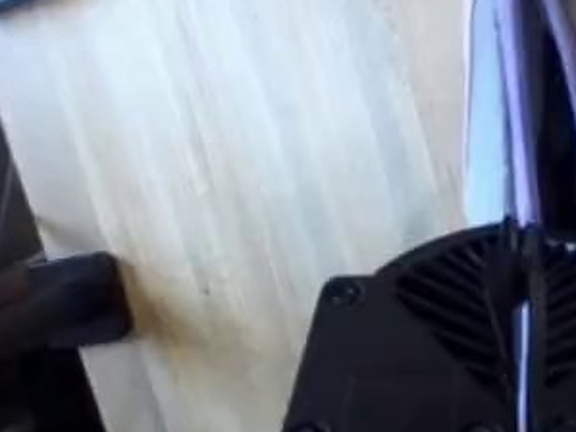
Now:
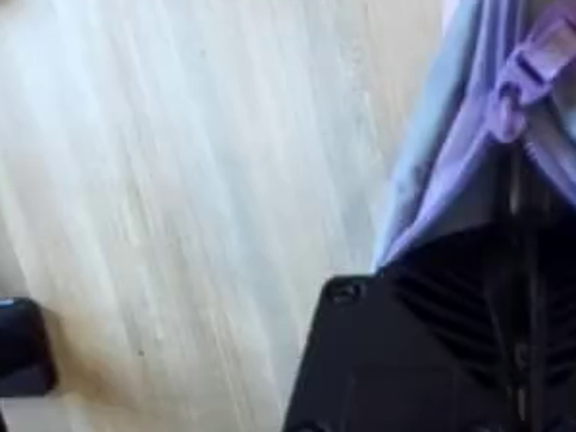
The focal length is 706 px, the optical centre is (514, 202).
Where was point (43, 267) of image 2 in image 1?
[119, 221]
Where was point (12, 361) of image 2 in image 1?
[91, 309]
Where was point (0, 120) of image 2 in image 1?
[81, 93]
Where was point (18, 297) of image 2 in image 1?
[97, 252]
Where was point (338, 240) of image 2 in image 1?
[377, 168]
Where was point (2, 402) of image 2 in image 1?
[83, 349]
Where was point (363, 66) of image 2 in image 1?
[392, 13]
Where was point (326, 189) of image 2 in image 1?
[365, 124]
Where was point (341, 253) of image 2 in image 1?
[381, 180]
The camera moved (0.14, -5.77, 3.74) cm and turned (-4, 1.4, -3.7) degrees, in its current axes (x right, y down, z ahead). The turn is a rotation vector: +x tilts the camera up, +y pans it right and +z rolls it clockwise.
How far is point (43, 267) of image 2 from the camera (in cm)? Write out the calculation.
Same point in image 1: (119, 221)
Lens distortion: small
With the camera's turn undone = (119, 221) rotated by (4, -1.4, 3.7) degrees = (96, 145)
Parallax in y = 145 - 267 = -122 px
Pixels from centre = 145 - 202 = -57 px
Depth = (focal length · move down - pixels from centre · move ahead) / parallax = (706 · (-5.77) - (-57) · 3.74) / (-122) = (-4073.62 - (-213.18)) / (-122) = -3860.44 / (-122) = 31.6 cm
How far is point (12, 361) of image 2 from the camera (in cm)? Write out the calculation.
Same point in image 1: (91, 309)
Lens distortion: small
With the camera's turn undone = (91, 309) rotated by (4, -1.4, 3.7) degrees = (66, 232)
Parallax in y = 232 - 361 = -129 px
Pixels from centre = 232 - 202 = 30 px
Depth = (focal length · move down - pixels from centre · move ahead) / parallax = (706 · (-5.77) - 30 · 3.74) / (-129) = (-4073.62 - 112.2) / (-129) = -4185.82 / (-129) = 32.4 cm
